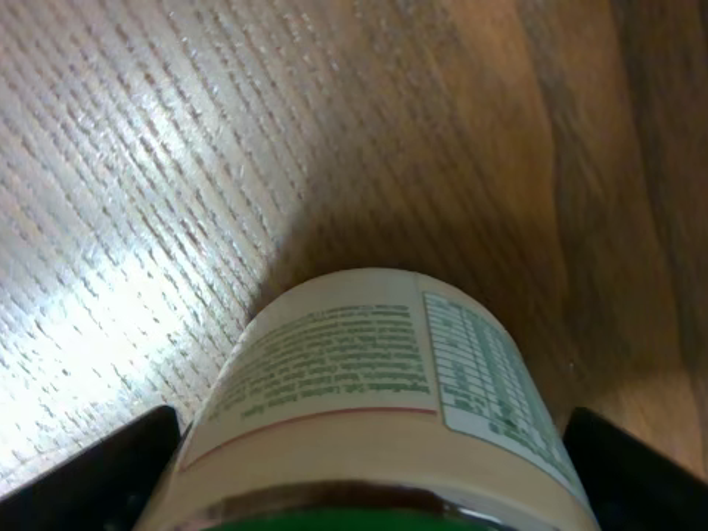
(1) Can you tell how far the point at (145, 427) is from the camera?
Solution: 87mm
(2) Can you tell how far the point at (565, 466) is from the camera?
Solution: 70mm
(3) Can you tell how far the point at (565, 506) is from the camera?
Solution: 60mm
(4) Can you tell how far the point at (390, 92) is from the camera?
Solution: 89mm
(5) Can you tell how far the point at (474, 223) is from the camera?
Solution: 97mm
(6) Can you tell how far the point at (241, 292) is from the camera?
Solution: 107mm
